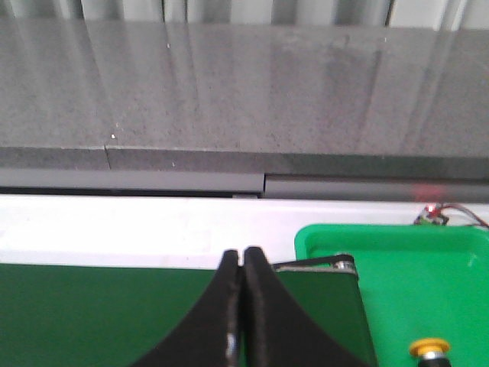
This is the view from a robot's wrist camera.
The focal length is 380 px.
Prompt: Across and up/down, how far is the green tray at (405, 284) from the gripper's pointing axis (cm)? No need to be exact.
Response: 19 centimeters to the right, then 21 centimeters down

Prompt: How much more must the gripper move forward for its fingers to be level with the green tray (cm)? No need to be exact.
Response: around 29 centimeters

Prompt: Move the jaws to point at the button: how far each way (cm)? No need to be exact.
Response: 17 centimeters to the right, then 21 centimeters down

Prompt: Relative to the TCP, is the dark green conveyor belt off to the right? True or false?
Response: false

